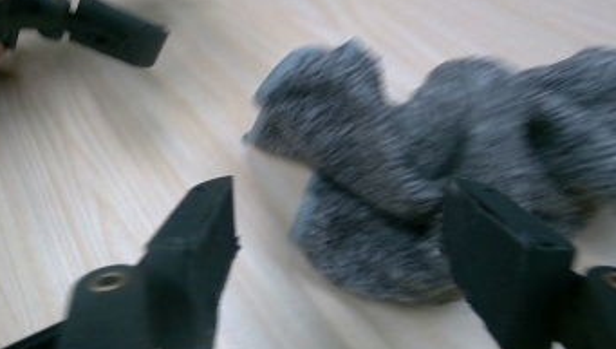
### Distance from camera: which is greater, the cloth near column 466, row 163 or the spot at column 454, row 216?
cloth near column 466, row 163

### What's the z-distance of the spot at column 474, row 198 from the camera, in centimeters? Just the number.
8.8

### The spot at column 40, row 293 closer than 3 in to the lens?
no

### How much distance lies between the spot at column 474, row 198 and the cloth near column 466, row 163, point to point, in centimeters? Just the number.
8.0

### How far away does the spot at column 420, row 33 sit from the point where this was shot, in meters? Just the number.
0.241

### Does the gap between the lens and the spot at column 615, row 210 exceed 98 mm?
yes

